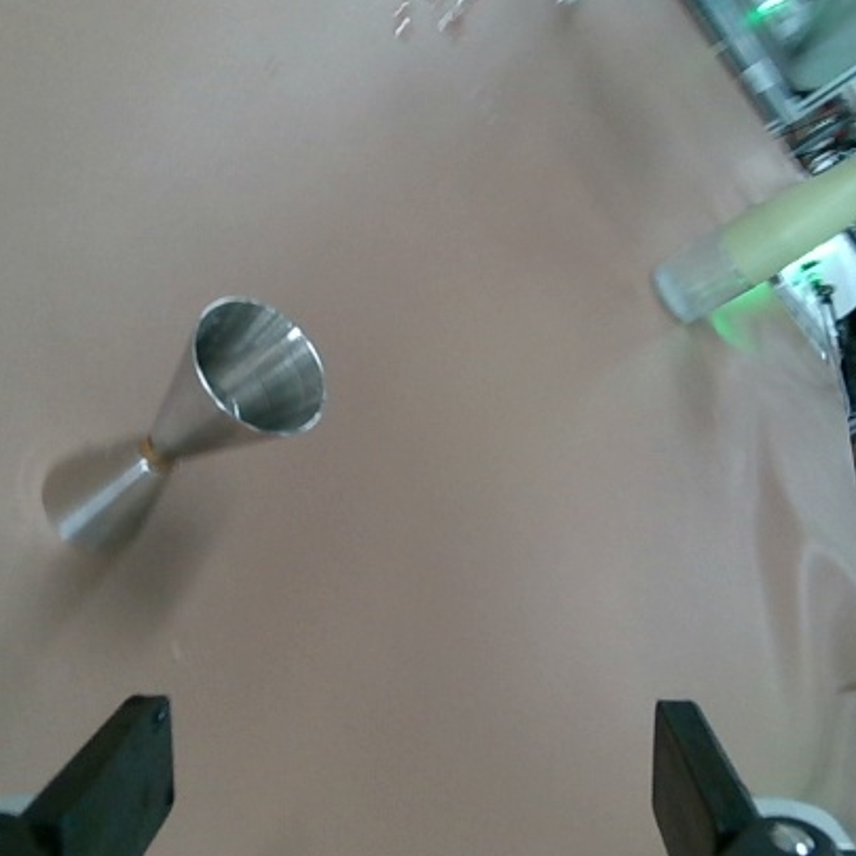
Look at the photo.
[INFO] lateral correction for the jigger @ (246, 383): Left: 7.0 centimetres.
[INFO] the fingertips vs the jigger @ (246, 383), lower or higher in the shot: Lower.
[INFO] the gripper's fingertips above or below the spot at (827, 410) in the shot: Below.
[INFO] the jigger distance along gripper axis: 13.7 centimetres.
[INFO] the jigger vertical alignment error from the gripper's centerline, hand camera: Up: 5.8 centimetres.
